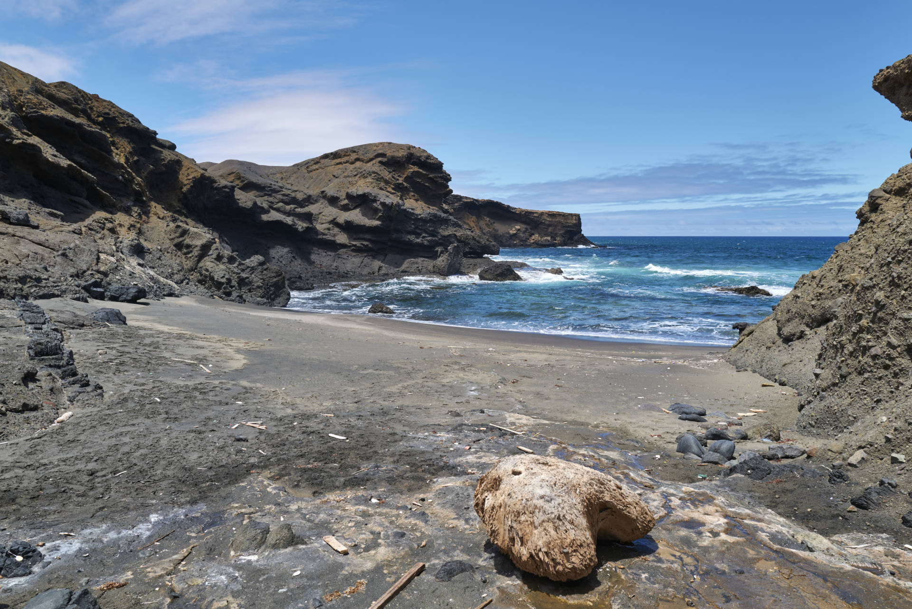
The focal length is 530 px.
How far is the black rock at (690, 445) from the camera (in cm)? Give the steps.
Edge pixels: (677, 443), (705, 450)
Actual size ≈ 28.3 cm
Size in pixels = √((705 - 677)² + (450 - 443)²) = 29 px
Depth = focal length · actual size / size in pixels = 530 · 28.3 / 29 = 517.2 cm
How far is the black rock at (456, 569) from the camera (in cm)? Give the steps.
Edge pixels: (436, 579), (470, 564)
Actual size ≈ 21.4 cm
Size in pixels = √((470 - 436)² + (579 - 564)²) = 37 px
Depth = focal length · actual size / size in pixels = 530 · 21.4 / 37 = 306.5 cm
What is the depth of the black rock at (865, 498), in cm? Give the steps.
Edge pixels: (856, 508), (878, 493)
Actual size ≈ 19.1 cm
Size in pixels = √((878 - 856)² + (508 - 493)²) = 27 px
Depth = focal length · actual size / size in pixels = 530 · 19.1 / 27 = 374.9 cm
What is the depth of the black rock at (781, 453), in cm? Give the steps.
Edge pixels: (764, 454), (805, 451)
Actual size ≈ 38.8 cm
Size in pixels = √((805 - 764)² + (454 - 451)²) = 41 px
Depth = focal length · actual size / size in pixels = 530 · 38.8 / 41 = 501.6 cm
